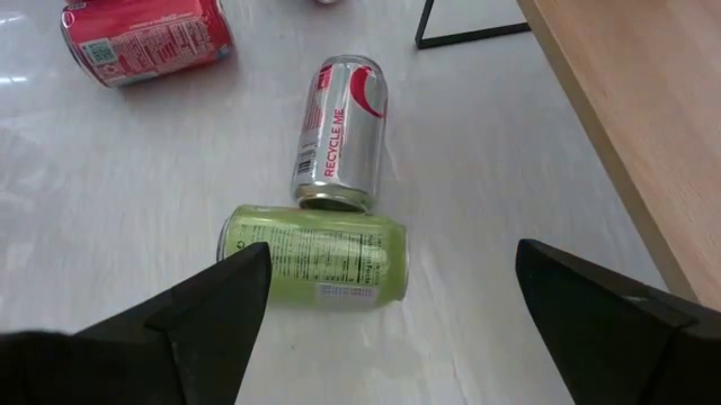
Prompt: Would a person facing the camera see the red can at <136, 39> to the right of the green can at <339, 251>?
Response: Yes.

Prompt: Is the x-value of the red can at <136, 39> larger than that of the green can at <339, 251> in the image?
Response: No.

Prompt: Scanning this photo from top to bottom, which of the green can at <339, 251> or the red can at <136, 39> do you reach last?
Response: The green can.

